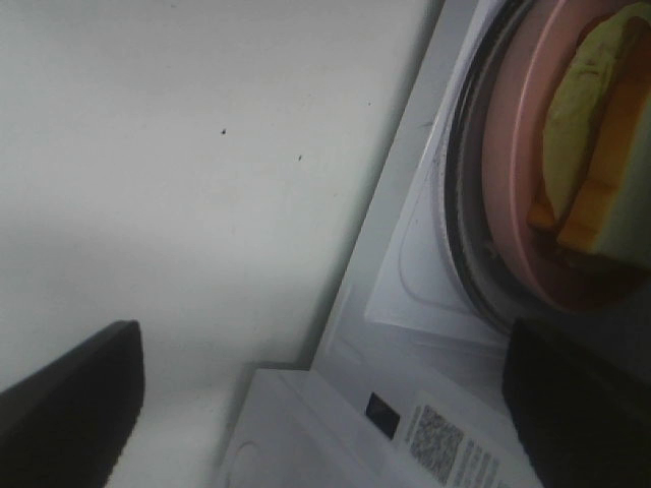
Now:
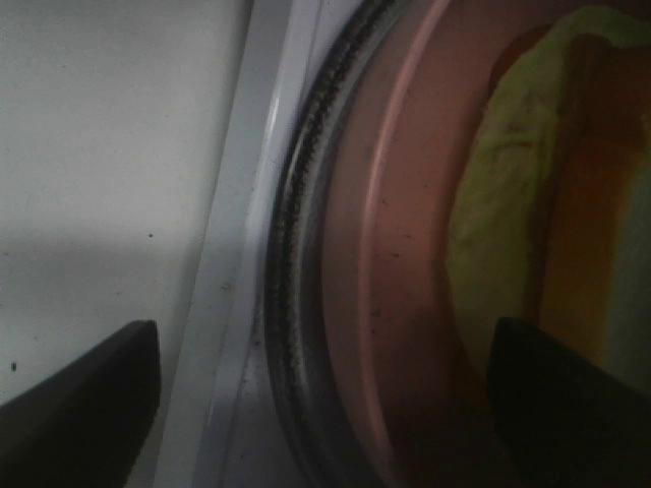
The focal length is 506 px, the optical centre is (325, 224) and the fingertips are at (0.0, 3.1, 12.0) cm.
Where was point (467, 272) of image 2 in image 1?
[553, 139]
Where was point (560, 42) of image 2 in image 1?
[622, 19]
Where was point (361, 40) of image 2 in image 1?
out of view
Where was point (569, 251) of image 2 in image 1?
[612, 131]
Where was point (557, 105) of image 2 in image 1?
[616, 53]
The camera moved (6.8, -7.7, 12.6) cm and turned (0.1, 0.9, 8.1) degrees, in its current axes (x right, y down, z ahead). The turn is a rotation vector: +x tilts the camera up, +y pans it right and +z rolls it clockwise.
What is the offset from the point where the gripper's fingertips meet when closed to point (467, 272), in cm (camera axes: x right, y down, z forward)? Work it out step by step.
Match in image 1: (553, 139)
Lens distortion: small
Corrected for the turn = (553, 139) rotated by (-0.1, -0.9, -8.1) degrees = (529, 110)
Parallax in y = 110 - 272 = -162 px
Pixels from centre = 110 - 224 = -114 px
Depth = (focal length * move down - pixels from centre * move ahead) / parallax = (506 * (-7.7) - (-114) * 12.6) / (-162) = (-3896.2 - (-1436.4)) / (-162) = -2459.8 / (-162) = 15.2 cm
Right of the camera = (x - centre x) * depth / focal length = (467 - 325) * 15.2 / 506 = 4.3 cm
Down from the camera = (y - centre y) * depth / focal length = (272 - 224) * 15.2 / 506 = 1.4 cm
From the fingertips = (right, down, depth) - fingertips = (4.3, 1.4, 15.2) - (0.0, 3.1, 12.0) = (4.3, -1.7, 3.2) cm
If I closed now, would that point be between the fingertips? no
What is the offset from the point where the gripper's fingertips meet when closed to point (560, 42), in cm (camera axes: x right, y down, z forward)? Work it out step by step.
Match in image 1: (622, 19)
Lens distortion: small
Corrected for the turn = (622, 19) rotated by (-0.1, -0.9, -8.1) degrees = (580, -17)
Parallax in y = -17 - 42 = -59 px
Pixels from centre = -17 - 224 = -241 px
Depth = (focal length * move down - pixels from centre * move ahead) / parallax = (506 * (-7.7) - (-241) * 12.6) / (-59) = (-3896.2 - (-3036.6)) / (-59) = -859.6 / (-59) = 14.6 cm
Right of the camera = (x - centre x) * depth / focal length = (560 - 325) * 14.6 / 506 = 6.8 cm
Down from the camera = (y - centre y) * depth / focal length = (42 - 224) * 14.6 / 506 = -5.3 cm
From the fingertips = (right, down, depth) - fingertips = (6.8, -5.3, 14.6) - (0.0, 3.1, 12.0) = (6.8, -8.4, 2.6) cm
If I closed now, would that point be between the fingertips? no
